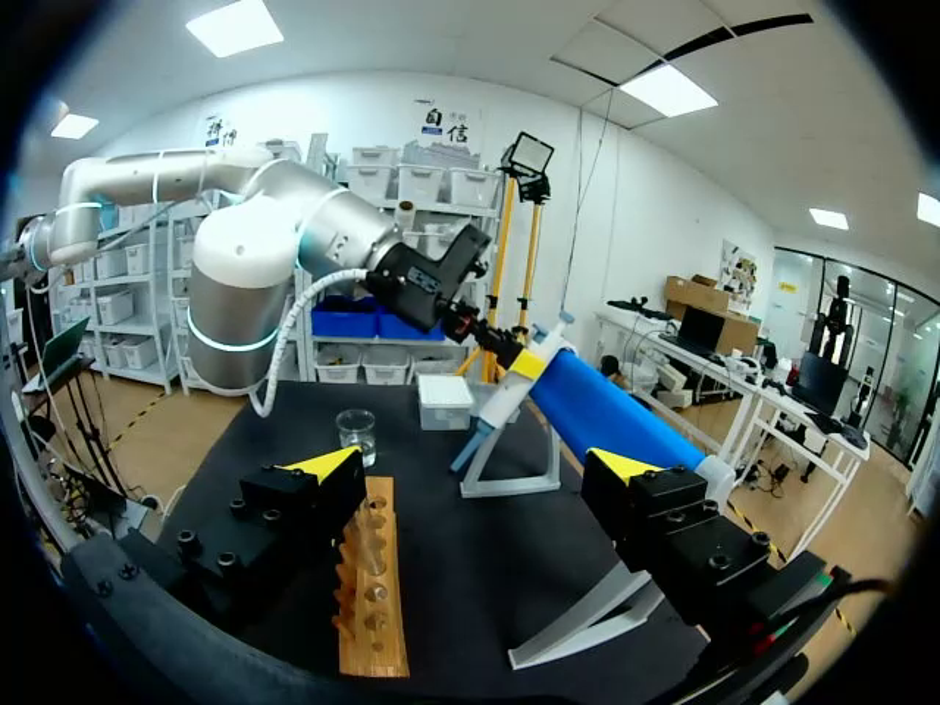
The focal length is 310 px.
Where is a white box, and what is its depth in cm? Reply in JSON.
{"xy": [445, 400], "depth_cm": 61.2}
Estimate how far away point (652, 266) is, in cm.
279.3
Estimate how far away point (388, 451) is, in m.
0.53
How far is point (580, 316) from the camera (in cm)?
274.7
